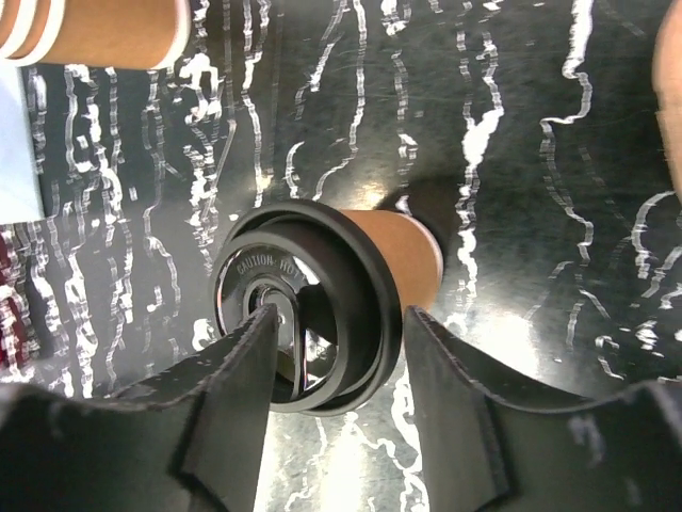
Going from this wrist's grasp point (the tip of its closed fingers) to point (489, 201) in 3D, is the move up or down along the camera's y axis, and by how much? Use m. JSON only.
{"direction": "up", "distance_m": 0.050}

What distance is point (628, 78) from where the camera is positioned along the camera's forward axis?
18.0 centimetres

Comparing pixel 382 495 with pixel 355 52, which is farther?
pixel 382 495

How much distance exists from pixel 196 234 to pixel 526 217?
0.744 feet

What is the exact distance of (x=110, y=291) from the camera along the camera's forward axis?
0.373m

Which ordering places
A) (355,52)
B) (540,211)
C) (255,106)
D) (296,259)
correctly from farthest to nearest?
(255,106) > (355,52) > (540,211) > (296,259)

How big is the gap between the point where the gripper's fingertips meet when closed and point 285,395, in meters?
0.037

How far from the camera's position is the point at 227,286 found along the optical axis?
0.549 feet

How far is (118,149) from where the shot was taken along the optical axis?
0.330 metres

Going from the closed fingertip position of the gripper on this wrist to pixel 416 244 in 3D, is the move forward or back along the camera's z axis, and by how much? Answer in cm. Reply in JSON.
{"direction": "forward", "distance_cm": 4.7}

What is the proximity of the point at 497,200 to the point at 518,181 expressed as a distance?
13mm

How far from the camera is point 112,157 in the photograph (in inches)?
13.20

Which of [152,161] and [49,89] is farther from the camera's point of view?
[49,89]

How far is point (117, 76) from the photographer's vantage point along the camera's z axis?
31.4 cm

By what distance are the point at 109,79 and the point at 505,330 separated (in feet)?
1.102

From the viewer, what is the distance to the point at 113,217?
350 mm

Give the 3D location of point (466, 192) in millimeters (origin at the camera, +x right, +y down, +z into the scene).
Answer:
(64, -36, 220)

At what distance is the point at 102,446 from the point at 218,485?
0.132ft

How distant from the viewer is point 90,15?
8.38 inches

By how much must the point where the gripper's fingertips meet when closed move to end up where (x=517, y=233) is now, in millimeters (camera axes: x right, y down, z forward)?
(90, -33, 64)

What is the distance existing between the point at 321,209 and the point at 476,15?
0.134m

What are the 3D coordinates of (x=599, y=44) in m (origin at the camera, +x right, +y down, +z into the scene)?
(0.112, -0.095, 0.182)

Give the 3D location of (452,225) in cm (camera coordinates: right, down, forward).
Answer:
(5.8, -1.9, 22.7)

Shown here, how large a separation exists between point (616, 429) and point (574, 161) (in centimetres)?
18.7

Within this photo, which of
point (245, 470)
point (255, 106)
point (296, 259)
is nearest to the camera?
point (245, 470)

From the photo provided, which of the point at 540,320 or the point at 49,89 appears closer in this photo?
the point at 540,320

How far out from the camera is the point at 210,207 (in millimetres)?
300
